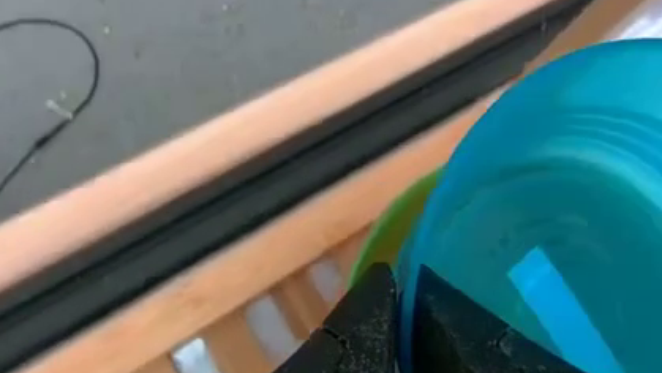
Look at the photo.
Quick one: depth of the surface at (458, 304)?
8.3 cm.
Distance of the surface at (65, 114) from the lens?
99.8 cm.
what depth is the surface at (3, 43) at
101.8 cm.
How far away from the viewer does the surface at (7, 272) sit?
16.9 cm.
